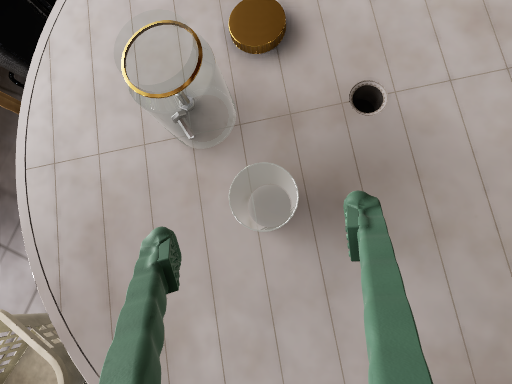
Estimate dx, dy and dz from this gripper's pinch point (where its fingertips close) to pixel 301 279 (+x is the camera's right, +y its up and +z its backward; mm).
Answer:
(48, -75, -148)

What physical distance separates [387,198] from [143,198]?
285 mm

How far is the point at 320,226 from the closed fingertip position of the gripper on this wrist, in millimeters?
170

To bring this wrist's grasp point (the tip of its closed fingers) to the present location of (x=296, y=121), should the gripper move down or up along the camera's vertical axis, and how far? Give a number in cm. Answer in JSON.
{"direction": "up", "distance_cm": 10.6}

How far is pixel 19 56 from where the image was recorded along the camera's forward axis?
0.997 m

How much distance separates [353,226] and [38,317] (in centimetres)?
119.4

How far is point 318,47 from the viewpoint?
361 millimetres

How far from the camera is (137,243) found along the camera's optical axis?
349 millimetres

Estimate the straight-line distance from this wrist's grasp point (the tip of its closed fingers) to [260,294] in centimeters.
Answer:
17.7

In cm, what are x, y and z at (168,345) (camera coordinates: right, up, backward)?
(-9.8, -17.1, -32.6)

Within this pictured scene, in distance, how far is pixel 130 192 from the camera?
0.361 m

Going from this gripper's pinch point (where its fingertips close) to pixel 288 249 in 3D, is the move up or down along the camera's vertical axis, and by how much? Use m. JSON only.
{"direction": "down", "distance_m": 0.043}

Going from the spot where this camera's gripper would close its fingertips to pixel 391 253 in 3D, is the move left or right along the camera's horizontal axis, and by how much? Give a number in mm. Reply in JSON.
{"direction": "right", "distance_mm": 47}

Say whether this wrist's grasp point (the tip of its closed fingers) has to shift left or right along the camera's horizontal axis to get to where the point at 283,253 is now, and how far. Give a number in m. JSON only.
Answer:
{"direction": "right", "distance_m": 0.028}

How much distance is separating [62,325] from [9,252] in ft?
3.686

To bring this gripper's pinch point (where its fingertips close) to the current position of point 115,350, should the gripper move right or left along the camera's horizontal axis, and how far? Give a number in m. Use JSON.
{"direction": "left", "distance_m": 0.043}

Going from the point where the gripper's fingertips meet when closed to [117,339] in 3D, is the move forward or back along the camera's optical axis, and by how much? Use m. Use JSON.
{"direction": "back", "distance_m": 0.082}

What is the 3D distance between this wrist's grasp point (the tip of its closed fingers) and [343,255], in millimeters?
180

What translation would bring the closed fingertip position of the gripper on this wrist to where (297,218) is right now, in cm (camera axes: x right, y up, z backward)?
(4.5, -0.9, -15.9)

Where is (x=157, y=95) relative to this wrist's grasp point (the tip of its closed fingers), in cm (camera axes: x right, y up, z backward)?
(-8.3, 10.0, -6.6)
